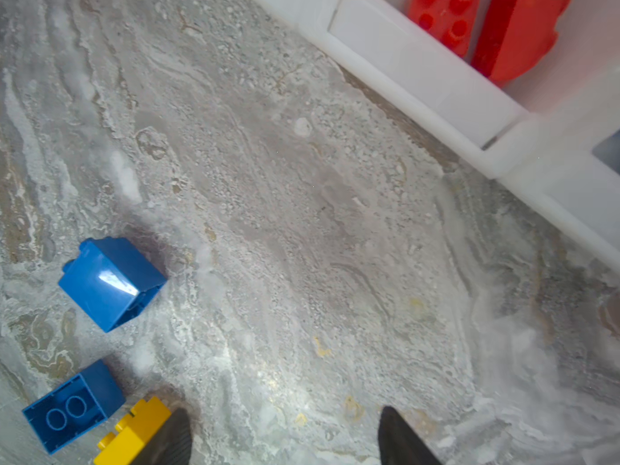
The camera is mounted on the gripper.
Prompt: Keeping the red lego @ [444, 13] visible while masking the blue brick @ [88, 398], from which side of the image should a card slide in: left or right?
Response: left

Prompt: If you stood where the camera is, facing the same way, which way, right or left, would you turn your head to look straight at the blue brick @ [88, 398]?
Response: left

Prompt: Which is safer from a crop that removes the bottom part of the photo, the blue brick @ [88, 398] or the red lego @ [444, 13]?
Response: the red lego

